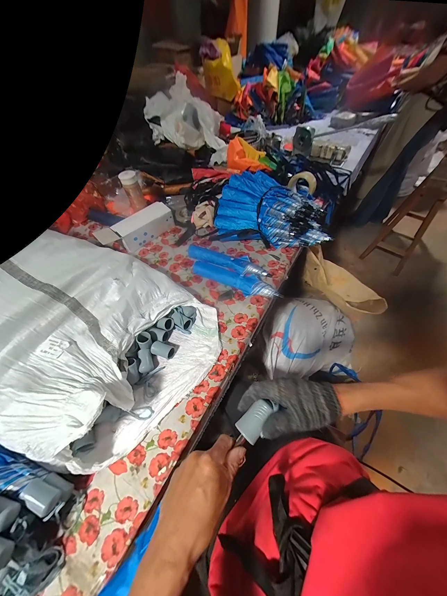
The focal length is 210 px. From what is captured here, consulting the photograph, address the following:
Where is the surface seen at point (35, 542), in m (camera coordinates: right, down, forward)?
(-0.345, 0.451, 0.380)

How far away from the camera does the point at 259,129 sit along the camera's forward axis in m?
1.051

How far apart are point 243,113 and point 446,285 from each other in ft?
6.307

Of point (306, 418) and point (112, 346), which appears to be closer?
point (306, 418)

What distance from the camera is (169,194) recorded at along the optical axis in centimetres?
96.7

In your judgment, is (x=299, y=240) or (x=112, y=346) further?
(x=299, y=240)

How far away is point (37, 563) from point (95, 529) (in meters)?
0.085

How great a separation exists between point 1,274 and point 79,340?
25.5 centimetres

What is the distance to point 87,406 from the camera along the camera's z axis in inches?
15.40

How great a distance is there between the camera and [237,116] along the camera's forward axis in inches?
48.79

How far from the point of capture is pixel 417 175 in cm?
197.1

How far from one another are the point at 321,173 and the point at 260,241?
492mm

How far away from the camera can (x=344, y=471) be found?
37.0cm

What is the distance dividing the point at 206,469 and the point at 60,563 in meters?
0.400

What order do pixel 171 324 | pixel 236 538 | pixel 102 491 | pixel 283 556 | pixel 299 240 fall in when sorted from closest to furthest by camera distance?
pixel 283 556
pixel 236 538
pixel 102 491
pixel 171 324
pixel 299 240

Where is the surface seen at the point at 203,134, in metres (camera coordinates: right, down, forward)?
(-0.092, -0.753, 0.952)

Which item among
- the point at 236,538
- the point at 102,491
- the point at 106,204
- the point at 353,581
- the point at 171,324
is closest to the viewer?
the point at 353,581

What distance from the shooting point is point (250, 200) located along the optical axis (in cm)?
74.2

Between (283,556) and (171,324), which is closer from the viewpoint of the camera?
(283,556)

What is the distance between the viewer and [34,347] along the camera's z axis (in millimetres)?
518

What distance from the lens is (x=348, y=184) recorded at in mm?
942

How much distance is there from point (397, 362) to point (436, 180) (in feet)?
3.608

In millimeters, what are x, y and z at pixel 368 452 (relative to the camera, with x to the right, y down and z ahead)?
(719, 768, 1025)
